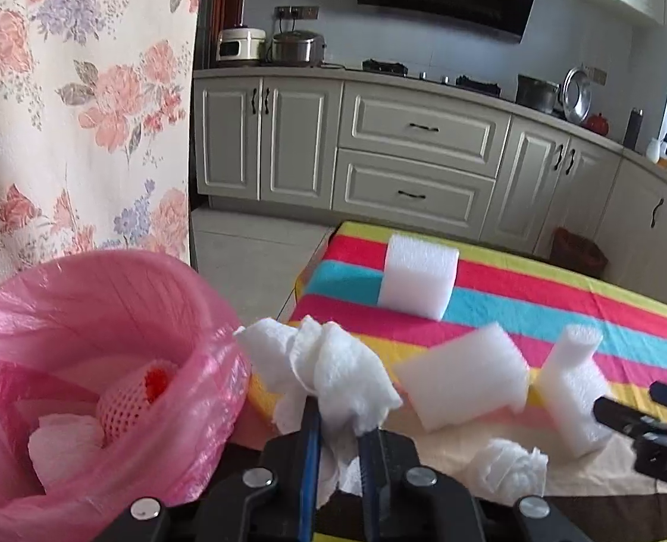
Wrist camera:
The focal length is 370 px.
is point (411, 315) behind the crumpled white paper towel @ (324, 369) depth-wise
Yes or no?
Yes.
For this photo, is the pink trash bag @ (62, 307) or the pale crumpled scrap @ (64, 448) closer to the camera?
The pale crumpled scrap.
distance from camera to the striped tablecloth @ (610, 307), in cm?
39.3 cm.
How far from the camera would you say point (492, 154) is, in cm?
147.7 cm.
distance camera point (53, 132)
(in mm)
275 mm.
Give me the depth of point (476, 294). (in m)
0.382 m.
